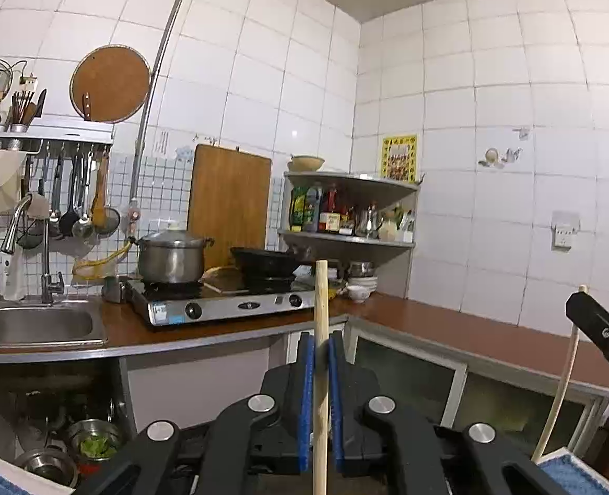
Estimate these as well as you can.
Please give distance of the spot at <212, 117> from the upright chopstick at pixel <319, 431>. Use metres.
1.56
Find the depth of the upright chopstick at pixel <319, 431>. Use metres.
0.10
Between the spot at <483, 47> and the spot at <230, 385>, which is further from where the shot was taken?
spot at <483, 47>
